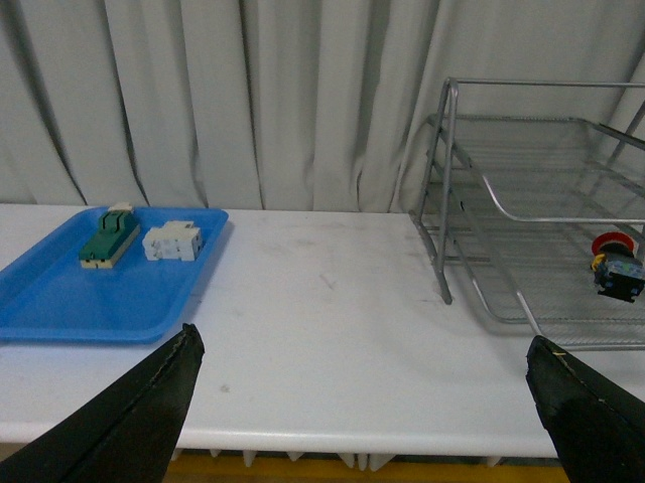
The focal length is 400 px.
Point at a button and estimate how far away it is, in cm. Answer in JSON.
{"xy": [615, 268], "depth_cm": 39.0}
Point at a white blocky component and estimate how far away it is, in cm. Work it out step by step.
Pixel: (172, 242)
Edges: (142, 240), (202, 240)
Apparent size = 202 - 142 = 60 px
True size ~ 8.4 cm
Distance = focal length * true size / apparent size = 400 * 8.4 / 60 = 56.0 cm
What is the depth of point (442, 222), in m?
0.554
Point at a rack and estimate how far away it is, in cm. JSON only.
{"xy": [445, 190], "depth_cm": 53.8}
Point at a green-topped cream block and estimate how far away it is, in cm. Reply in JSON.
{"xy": [110, 238], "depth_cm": 59.8}
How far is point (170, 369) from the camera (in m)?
0.083
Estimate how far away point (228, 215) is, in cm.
68.9
